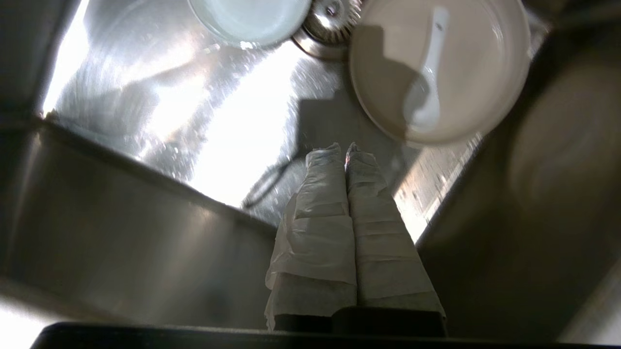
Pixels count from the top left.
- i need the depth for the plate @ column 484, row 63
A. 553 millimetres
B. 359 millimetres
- B
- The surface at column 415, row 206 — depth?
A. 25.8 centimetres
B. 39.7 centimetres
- B
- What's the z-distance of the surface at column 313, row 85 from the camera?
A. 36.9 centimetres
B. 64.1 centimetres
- A
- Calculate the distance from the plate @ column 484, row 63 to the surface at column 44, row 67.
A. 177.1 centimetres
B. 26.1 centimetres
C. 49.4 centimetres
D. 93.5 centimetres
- C
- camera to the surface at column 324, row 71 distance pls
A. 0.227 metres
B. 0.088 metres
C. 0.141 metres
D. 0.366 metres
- D
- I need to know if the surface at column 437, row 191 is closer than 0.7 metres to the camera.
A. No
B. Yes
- B
